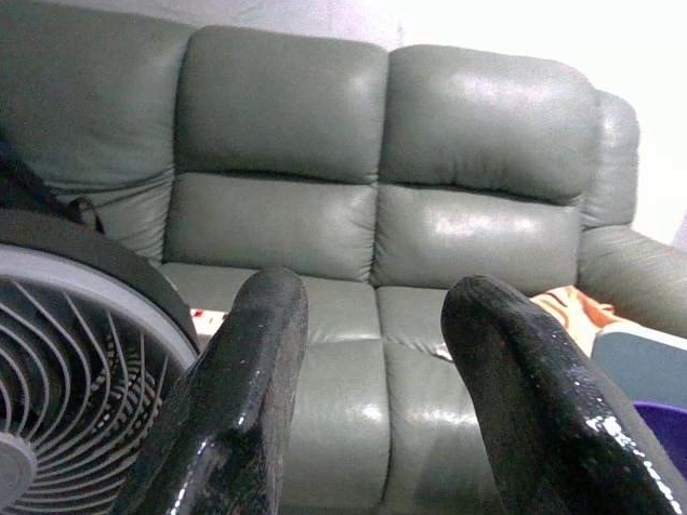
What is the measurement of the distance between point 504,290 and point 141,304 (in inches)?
9.43

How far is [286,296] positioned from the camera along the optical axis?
3.33 inches

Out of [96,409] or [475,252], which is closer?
[96,409]

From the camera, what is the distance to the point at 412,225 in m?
1.054

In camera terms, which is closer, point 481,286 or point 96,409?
point 481,286

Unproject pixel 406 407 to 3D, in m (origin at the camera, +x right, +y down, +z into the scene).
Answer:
(0.098, 0.231, 0.677)

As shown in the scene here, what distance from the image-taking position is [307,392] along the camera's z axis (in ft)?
2.259

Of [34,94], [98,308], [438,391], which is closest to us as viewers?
[98,308]

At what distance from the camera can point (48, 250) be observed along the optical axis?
242mm

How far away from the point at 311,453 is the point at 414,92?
80.9cm

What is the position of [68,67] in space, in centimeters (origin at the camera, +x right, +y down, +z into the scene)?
(-60.3, -41.7, 96.4)

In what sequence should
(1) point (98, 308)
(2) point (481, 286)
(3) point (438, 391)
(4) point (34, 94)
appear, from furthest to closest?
(4) point (34, 94)
(3) point (438, 391)
(1) point (98, 308)
(2) point (481, 286)

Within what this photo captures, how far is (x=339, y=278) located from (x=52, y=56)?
803mm

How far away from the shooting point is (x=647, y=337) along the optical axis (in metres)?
0.541

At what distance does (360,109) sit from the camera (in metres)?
1.032

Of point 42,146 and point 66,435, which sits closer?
point 66,435

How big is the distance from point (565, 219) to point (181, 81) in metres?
0.992

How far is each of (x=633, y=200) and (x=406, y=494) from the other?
3.211 feet

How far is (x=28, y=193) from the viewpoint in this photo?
892 millimetres

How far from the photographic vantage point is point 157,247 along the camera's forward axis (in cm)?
105.5

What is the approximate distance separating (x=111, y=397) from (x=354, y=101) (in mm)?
890

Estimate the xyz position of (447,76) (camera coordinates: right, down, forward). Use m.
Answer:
(0.247, -0.429, 1.029)

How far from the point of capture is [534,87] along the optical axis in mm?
1041
